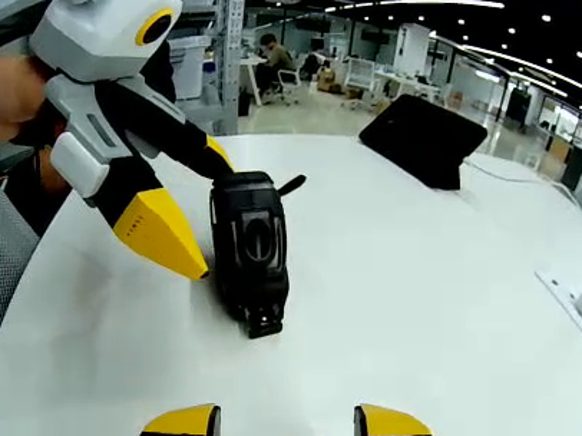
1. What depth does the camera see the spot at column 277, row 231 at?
190 mm
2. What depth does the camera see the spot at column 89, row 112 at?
120 mm
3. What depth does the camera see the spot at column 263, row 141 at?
548 mm
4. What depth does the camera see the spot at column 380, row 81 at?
4547 mm
